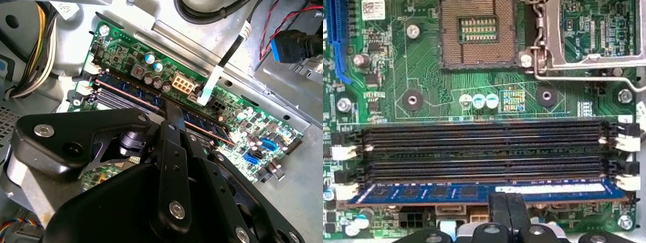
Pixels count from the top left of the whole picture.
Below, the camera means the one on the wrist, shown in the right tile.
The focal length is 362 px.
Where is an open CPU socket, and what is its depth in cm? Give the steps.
Location: (478, 29)
Edge pixels: (441, 30), (514, 30)
Size in the image = 514 - 441 = 73 px
Physical size ≈ 4.0 cm
Depth = focal length · physical size / size in the image = 362 · 4.0 / 73 = 19.8 cm
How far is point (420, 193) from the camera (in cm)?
19.0
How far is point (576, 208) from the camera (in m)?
0.206
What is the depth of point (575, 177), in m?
0.199
